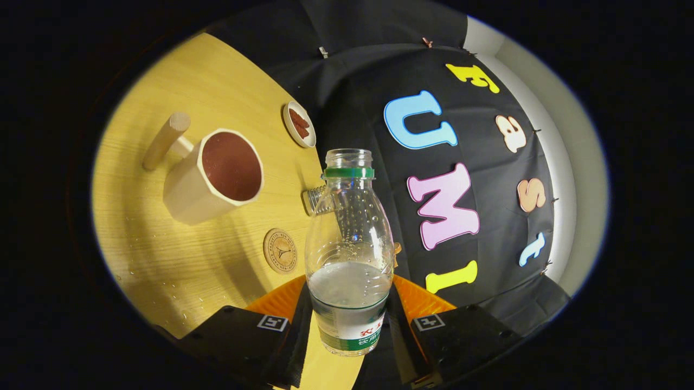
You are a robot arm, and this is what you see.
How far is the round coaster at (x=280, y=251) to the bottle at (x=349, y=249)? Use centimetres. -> 25.0
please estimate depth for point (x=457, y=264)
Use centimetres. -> 65.8
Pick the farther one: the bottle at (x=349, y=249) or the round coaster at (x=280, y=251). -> round coaster
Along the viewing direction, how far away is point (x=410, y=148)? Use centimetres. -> 67.7
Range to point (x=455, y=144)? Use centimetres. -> 64.1
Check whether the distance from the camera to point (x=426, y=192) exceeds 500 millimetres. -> Yes
